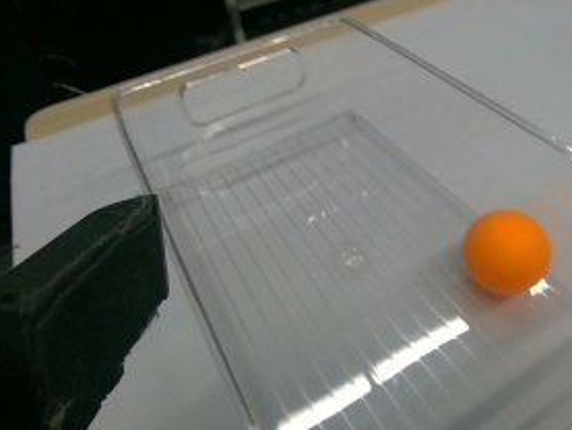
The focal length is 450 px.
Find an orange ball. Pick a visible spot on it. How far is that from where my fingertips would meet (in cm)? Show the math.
Where the fingertips would meet: at (383, 211), depth ≈ 11.4 cm
Orange ball: at (506, 244), depth ≈ 20.5 cm
Forward = object depth - fingertip depth = 20.5 - 11.4 = 9.1 cm
Right of the fingertips ≈ 6.5 cm
Down from the fingertips ≈ 2.1 cm
Straight-line distance = √(forward² + right² + down²) = √(9.1² + 6.5² + 2.1²) = 11.4 cm
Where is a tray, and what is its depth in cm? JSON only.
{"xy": [325, 158], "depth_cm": 32.0}
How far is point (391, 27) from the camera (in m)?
0.468
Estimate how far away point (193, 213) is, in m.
0.291
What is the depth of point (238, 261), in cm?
26.0
